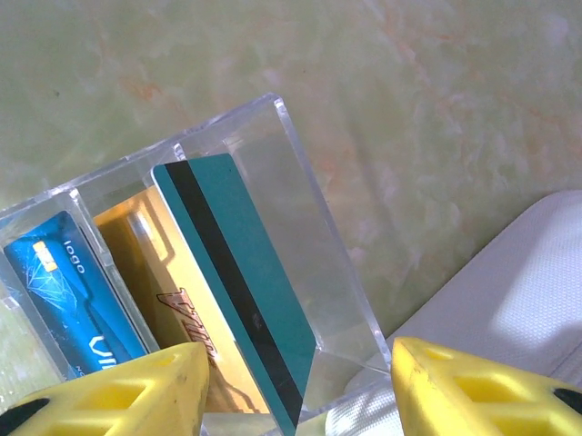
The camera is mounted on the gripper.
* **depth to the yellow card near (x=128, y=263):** 12.2 cm
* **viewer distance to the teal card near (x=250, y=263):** 11.5 cm
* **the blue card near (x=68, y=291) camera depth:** 11.8 cm
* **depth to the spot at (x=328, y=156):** 17.8 cm
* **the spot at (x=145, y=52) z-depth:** 15.4 cm
